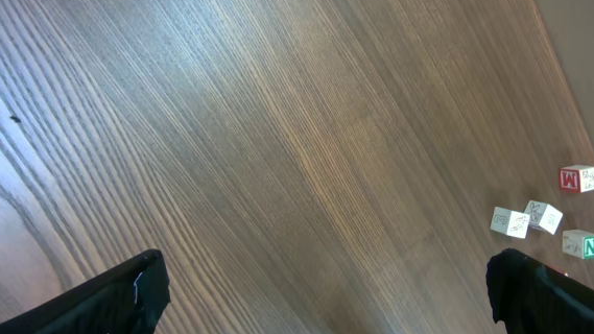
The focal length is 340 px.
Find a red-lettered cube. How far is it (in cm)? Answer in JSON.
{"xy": [577, 177], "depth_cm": 44.3}
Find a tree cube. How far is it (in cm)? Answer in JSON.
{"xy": [511, 220], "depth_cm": 40.9}
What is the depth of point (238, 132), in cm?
34.2
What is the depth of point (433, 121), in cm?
40.9
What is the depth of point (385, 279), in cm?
39.3
